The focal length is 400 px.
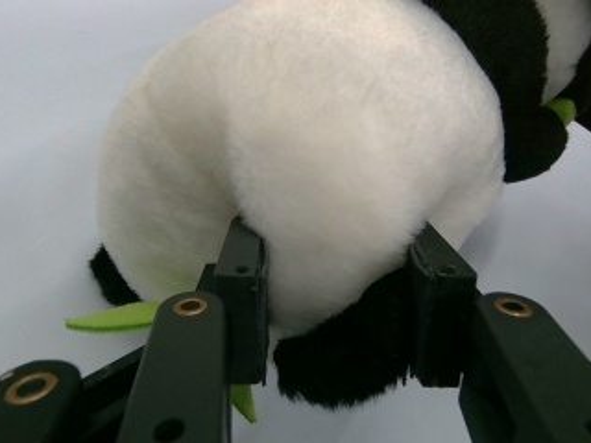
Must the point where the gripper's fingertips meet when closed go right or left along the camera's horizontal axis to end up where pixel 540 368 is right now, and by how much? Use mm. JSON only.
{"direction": "right", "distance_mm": 24}

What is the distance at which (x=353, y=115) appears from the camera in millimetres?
81

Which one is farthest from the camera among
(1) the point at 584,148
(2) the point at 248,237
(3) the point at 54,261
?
(1) the point at 584,148

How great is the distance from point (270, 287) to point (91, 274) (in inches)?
3.96

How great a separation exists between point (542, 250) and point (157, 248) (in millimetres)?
269

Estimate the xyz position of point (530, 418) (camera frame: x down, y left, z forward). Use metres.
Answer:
(0.024, -0.028, 0.048)

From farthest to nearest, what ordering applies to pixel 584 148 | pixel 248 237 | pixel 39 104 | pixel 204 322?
pixel 584 148 > pixel 39 104 > pixel 248 237 > pixel 204 322

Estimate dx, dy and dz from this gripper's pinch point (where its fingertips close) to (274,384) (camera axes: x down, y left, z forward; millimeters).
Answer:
(57, 17, 45)

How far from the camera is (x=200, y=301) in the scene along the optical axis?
0.229 ft

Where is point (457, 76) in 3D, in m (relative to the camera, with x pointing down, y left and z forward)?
(-0.039, -0.043, 0.108)

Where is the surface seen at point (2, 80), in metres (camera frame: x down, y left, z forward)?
(-0.070, 0.146, 0.197)

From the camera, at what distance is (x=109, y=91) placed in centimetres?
21.9

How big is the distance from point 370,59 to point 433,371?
0.071 meters

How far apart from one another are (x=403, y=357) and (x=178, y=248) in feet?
0.205

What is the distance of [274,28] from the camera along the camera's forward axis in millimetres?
83

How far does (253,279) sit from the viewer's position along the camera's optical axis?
7.3 cm

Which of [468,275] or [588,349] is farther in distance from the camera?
[588,349]

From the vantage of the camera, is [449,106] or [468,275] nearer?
[468,275]

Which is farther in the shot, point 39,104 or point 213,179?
point 39,104

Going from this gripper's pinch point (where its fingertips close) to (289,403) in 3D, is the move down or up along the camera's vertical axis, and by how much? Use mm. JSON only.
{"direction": "down", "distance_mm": 64}

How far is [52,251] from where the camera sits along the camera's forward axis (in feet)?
0.515

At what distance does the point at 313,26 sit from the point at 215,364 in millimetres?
68

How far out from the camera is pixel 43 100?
19.9 centimetres

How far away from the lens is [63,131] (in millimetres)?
192

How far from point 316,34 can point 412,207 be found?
0.041 metres

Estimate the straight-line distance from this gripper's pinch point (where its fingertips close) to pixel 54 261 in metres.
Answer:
0.111

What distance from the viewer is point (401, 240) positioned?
86 mm
